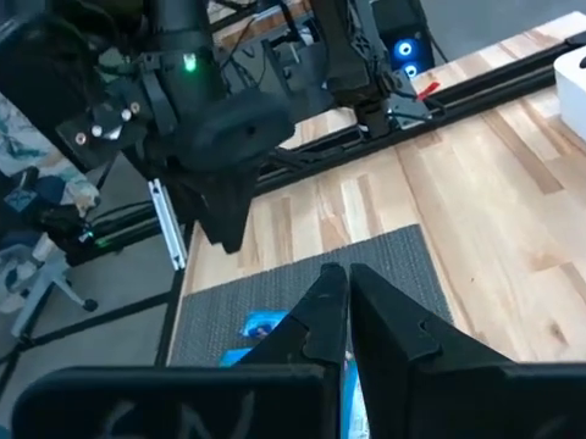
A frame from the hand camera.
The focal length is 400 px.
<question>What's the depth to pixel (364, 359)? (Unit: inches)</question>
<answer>Close to 3.4 inches.</answer>
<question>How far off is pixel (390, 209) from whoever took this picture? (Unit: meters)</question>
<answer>Somewhere near 0.548 meters.</answer>
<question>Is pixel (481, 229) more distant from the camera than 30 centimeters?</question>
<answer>yes</answer>
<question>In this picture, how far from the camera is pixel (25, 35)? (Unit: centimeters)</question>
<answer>The depth is 21.4 centimeters.</answer>
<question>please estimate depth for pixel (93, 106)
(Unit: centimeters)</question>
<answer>Depth: 24.3 centimeters.</answer>
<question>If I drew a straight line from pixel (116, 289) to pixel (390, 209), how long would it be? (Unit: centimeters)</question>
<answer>That's roughly 198.8 centimeters.</answer>
